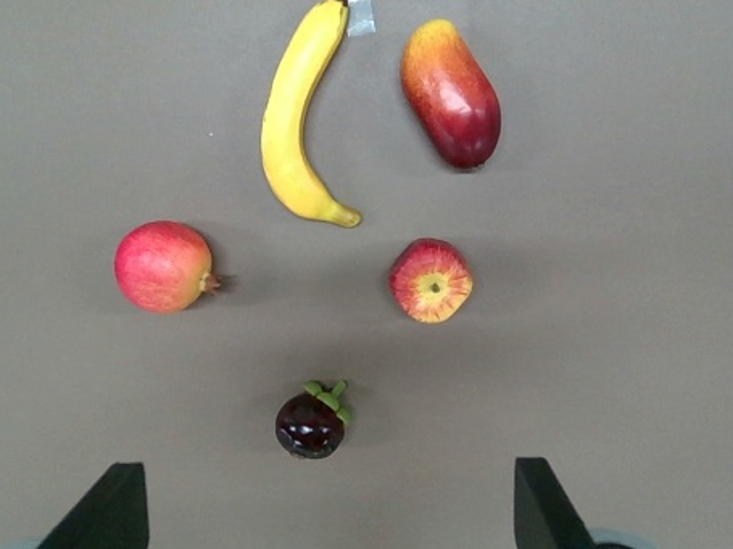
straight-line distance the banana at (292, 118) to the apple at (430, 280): 0.172 metres.
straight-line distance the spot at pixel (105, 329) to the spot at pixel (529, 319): 0.392 metres.
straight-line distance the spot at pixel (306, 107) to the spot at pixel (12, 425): 0.421 metres.
